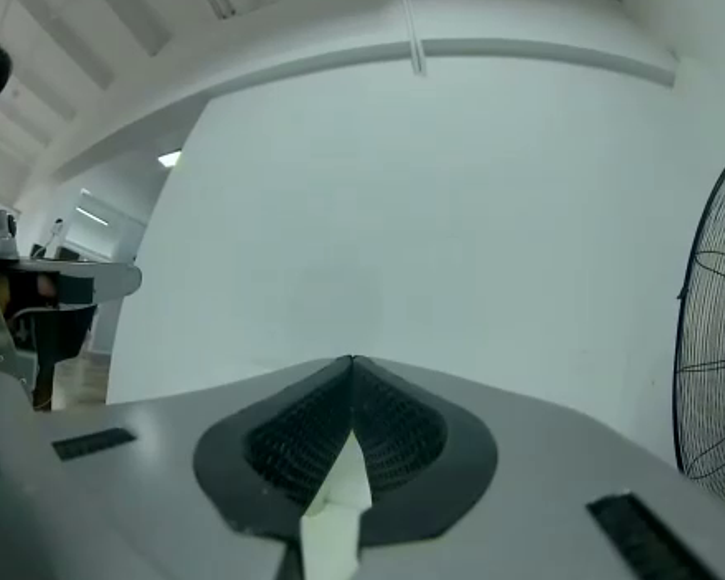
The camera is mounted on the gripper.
Of pixel 512,45 and pixel 165,129, which sits deeper in the scene? pixel 165,129
Of pixel 483,50 and pixel 352,323, which sits deeper in the scene? pixel 483,50
Of pixel 496,90 and pixel 129,209, which sits deeper in the scene? pixel 129,209
What's the z-distance of pixel 466,104 from the camera, in cm? Leave out the unit. 61
What distance is there between pixel 165,129 and pixel 483,50, in cm? Leave out the unit. 188
Measure the straight-line distance from pixel 129,209 to pixel 512,45. Measure in cm. Leave out the unit. 458
